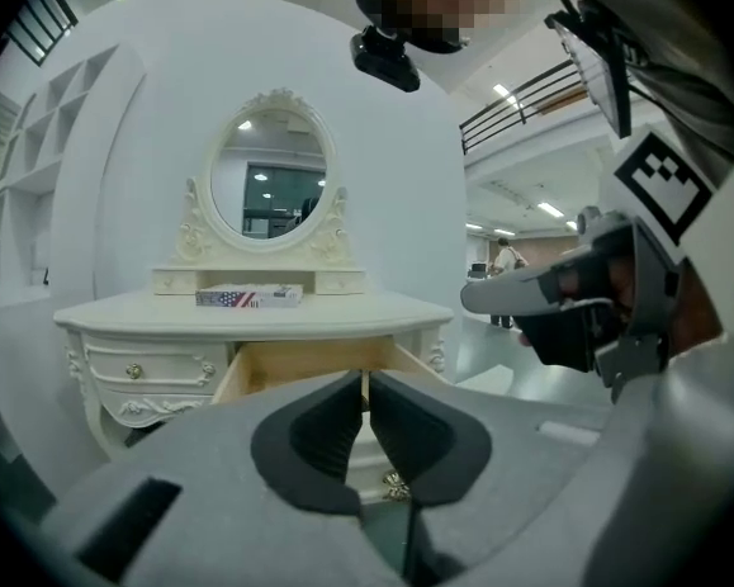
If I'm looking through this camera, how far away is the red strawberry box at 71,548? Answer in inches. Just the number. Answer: not in view
Does the photo show a flat box? Yes or no? Answer: yes
